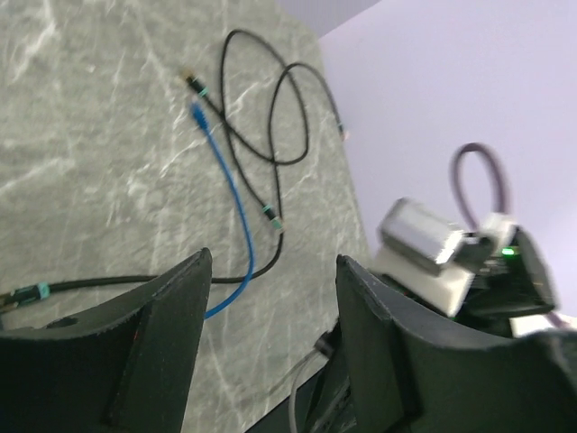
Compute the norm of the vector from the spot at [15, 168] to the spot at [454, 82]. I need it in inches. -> 30.1 inches
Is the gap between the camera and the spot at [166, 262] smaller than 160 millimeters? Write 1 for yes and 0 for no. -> 0
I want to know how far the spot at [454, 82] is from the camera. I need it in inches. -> 28.8 inches
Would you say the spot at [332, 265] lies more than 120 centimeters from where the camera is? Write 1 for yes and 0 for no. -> 0
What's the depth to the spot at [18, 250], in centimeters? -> 26.6 centimeters
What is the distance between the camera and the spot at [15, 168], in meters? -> 0.277 meters
